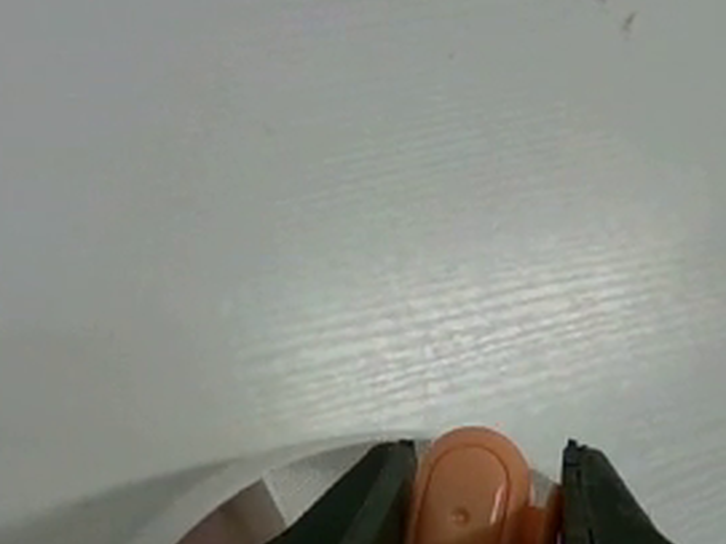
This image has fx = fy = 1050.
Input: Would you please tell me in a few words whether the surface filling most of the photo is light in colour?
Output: Yes, it is light.
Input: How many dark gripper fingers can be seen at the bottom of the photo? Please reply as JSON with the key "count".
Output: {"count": 2}
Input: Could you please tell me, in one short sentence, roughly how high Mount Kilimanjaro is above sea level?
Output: Mount Kilimanjaro is about 5,895 metres above sea level.
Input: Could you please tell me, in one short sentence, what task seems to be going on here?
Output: The gripper seems to be grasping or moving a rounded orange object.
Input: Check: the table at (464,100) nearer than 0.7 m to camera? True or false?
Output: True
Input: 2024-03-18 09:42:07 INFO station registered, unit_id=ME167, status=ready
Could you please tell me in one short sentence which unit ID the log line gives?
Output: The unit ID in the log line is ME167.
